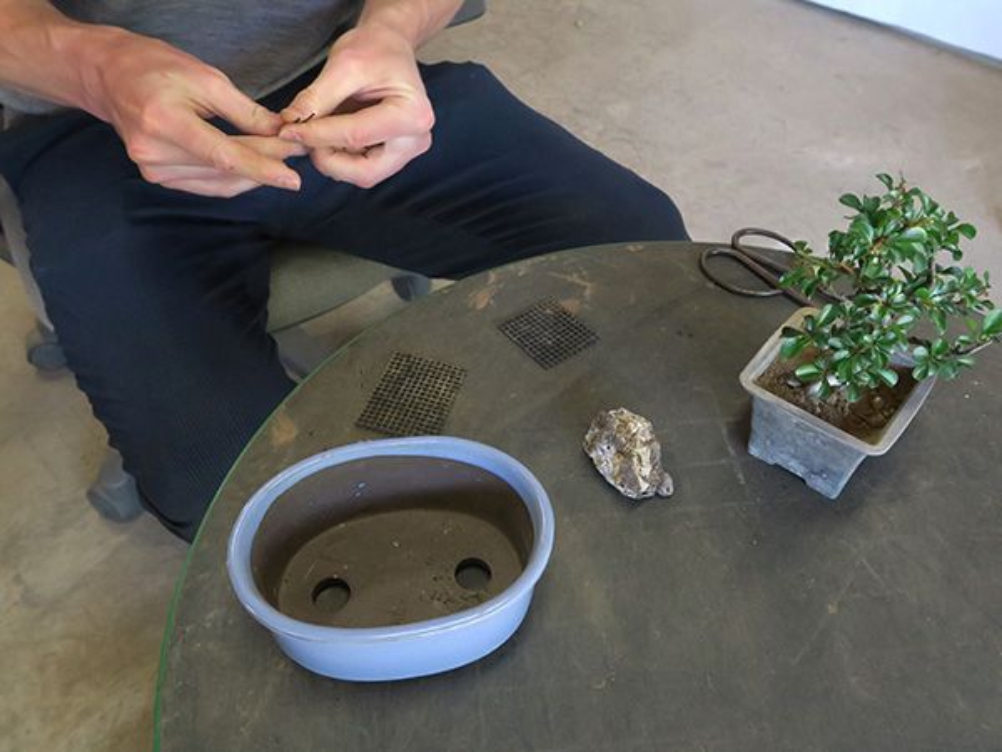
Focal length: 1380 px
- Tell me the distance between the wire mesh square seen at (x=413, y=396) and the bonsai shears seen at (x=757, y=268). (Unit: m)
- 0.301 meters
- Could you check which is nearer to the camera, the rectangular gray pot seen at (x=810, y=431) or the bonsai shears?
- the rectangular gray pot
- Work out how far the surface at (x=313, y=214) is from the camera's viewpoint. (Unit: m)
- 1.222 meters
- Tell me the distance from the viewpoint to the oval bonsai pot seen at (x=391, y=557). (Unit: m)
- 0.900 meters
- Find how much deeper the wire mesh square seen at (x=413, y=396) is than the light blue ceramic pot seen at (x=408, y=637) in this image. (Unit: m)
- 0.198 meters
